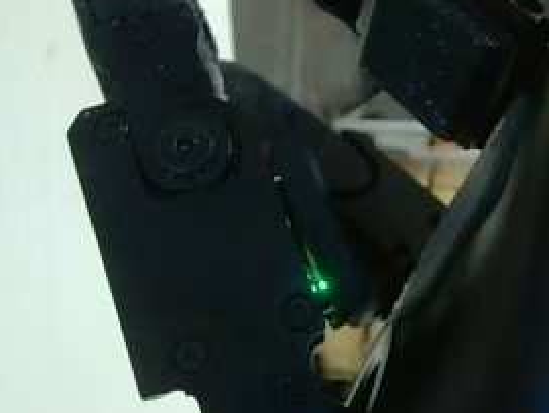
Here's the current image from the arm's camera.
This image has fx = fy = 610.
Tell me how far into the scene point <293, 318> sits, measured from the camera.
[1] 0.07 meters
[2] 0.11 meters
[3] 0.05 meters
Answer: 1
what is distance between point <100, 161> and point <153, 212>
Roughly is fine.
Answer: 0.01 meters
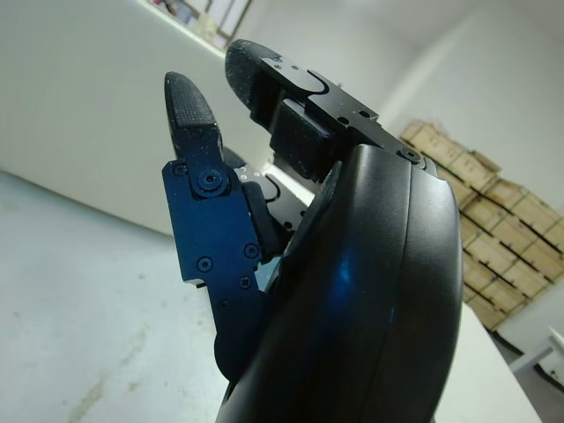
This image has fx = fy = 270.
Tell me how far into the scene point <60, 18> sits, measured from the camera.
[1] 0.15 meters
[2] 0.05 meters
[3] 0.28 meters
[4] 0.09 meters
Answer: 1
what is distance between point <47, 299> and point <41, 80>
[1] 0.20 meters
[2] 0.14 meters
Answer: 2
